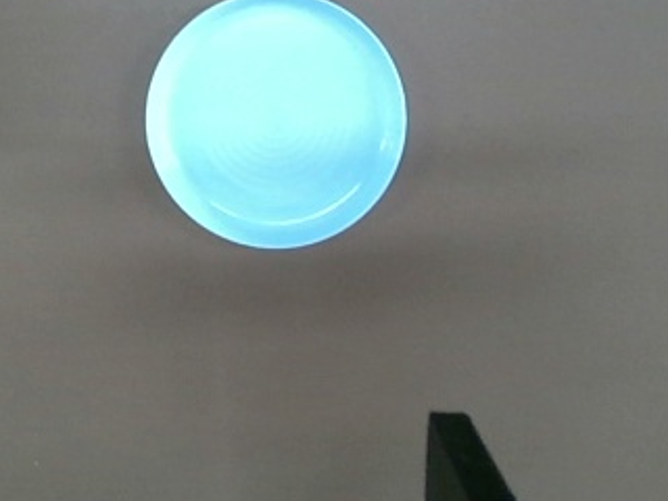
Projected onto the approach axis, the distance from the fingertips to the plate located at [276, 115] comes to 43.1 centimeters.
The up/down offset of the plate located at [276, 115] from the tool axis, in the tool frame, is 2.7 centimeters up.
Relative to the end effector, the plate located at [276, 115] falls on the right.
